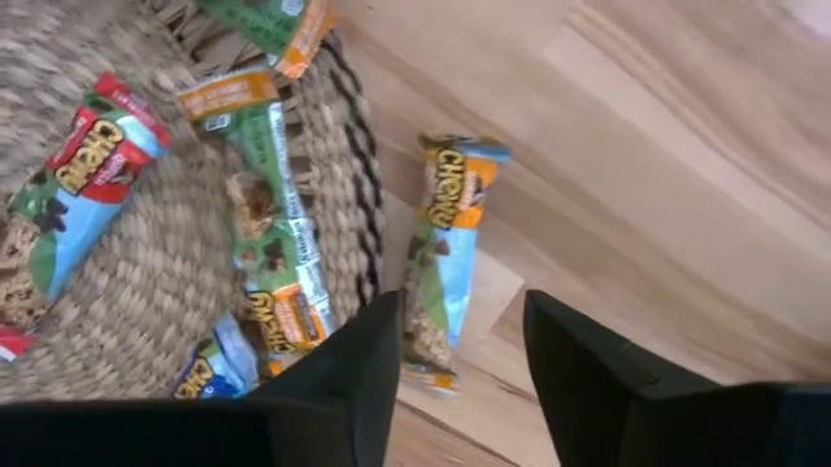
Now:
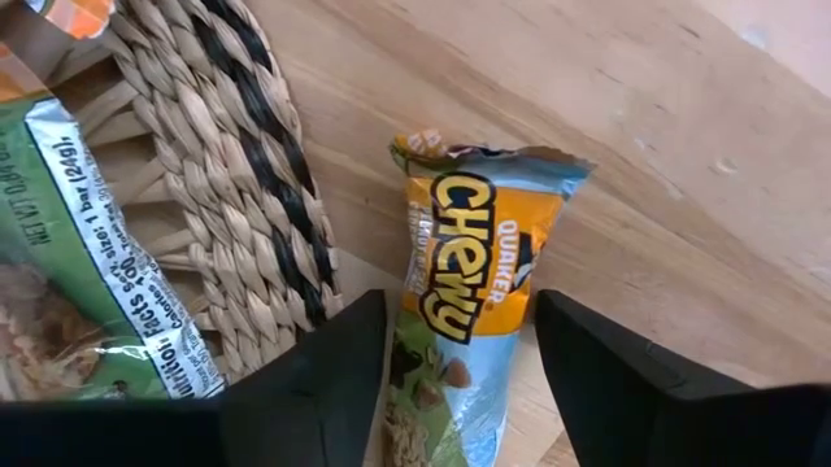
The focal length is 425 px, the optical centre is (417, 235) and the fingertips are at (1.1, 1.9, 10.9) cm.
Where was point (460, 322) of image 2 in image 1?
[446, 219]
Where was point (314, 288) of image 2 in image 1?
[371, 209]
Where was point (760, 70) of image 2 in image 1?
[600, 111]
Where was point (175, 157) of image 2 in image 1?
[311, 135]
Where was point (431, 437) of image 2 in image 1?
[427, 285]
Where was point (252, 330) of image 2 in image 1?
[336, 230]
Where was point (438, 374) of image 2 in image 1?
[433, 247]
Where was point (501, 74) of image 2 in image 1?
[471, 104]
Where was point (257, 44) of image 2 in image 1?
[358, 84]
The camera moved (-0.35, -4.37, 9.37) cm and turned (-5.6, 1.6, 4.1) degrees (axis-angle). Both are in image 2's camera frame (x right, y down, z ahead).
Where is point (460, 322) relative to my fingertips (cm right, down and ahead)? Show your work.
Match in image 1: (446, 219)
Lens distortion: small
Without the rotation = (446, 219) rotated by (5.6, -1.6, -4.1) degrees = (432, 176)
Disparity in y = 176 - 322 = -146 px
Pixels from centre = 176 - 235 = -59 px
Depth = (focal length * move down - pixels from centre * move ahead) / disparity = (425 * (-4.37) - (-59) * 9.37) / (-146) = (-1857.25 - (-552.83)) / (-146) = -1304.42 / (-146) = 8.9 cm
Right of the camera = (x - centre x) * depth / focal length = (460 - 417) * 8.9 / 425 = 0.9 cm
Down from the camera = (y - centre y) * depth / focal length = (322 - 235) * 8.9 / 425 = 1.8 cm
Offset = (right, down, depth) - fingertips = (0.9, 1.8, 8.9) - (1.1, 1.9, 10.9) = (-0.2, -0.1, -2.0) cm
Between the fingers? yes
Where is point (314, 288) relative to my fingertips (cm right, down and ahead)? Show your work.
Match in image 1: (371, 209)
Lens distortion: small
Without the rotation = (371, 209) rotated by (5.6, -1.6, -4.1) degrees = (355, 171)
Disparity in y = 171 - 288 = -117 px
Pixels from centre = 171 - 235 = -64 px
Depth = (focal length * move down - pixels from centre * move ahead) / disparity = (425 * (-4.37) - (-64) * 9.37) / (-117) = (-1857.25 - (-599.68)) / (-117) = -1257.57 / (-117) = 10.7 cm
Right of the camera = (x - centre x) * depth / focal length = (314 - 417) * 10.7 / 425 = -2.6 cm
Down from the camera = (y - centre y) * depth / focal length = (288 - 235) * 10.7 / 425 = 1.3 cm
Offset = (right, down, depth) - fingertips = (-2.6, 1.3, 10.7) - (1.1, 1.9, 10.9) = (-3.7, -0.6, -0.2) cm
Between the fingers? maybe
